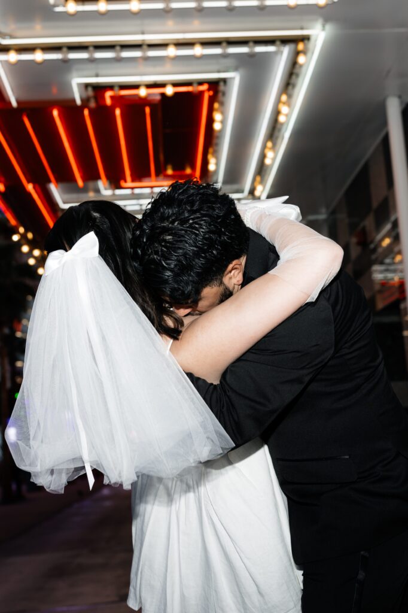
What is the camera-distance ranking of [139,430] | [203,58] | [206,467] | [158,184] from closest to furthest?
[139,430] → [206,467] → [203,58] → [158,184]

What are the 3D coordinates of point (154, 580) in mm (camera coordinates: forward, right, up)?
(1895, -157, -862)

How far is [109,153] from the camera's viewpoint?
5.89 metres

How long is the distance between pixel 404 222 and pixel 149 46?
9.51 ft

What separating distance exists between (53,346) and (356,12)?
4330mm

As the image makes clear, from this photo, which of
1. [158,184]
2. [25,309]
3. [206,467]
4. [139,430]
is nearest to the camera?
[139,430]

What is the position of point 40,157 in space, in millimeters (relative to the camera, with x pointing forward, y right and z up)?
(5809, -1575, 1442)

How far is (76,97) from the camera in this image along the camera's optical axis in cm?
574

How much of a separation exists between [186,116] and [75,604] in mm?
4322

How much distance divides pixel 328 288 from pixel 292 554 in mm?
760

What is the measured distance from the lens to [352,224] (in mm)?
7902

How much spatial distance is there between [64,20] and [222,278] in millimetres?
3885

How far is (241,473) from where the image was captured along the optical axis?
5.87 ft

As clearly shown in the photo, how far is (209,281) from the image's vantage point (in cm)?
161

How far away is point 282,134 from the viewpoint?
6328 millimetres

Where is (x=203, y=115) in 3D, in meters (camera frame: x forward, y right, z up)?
(5.62, 0.00, 1.79)

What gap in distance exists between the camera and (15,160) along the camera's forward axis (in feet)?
19.0

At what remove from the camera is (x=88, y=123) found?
5.42 meters

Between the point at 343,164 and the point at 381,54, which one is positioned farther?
the point at 343,164

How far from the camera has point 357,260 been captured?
777 cm

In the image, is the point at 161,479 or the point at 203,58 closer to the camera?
the point at 161,479

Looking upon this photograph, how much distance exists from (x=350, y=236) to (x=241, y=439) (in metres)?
6.78

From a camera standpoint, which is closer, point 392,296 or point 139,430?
point 139,430
